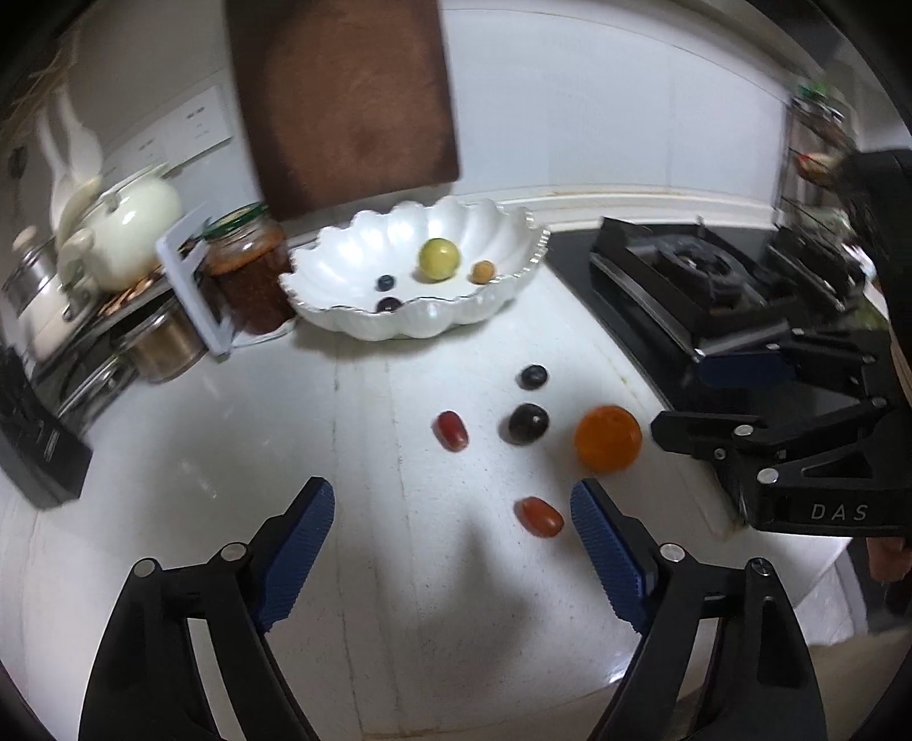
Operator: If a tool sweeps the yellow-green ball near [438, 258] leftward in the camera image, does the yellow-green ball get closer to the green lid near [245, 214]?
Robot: yes
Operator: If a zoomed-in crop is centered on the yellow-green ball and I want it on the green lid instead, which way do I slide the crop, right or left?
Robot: left
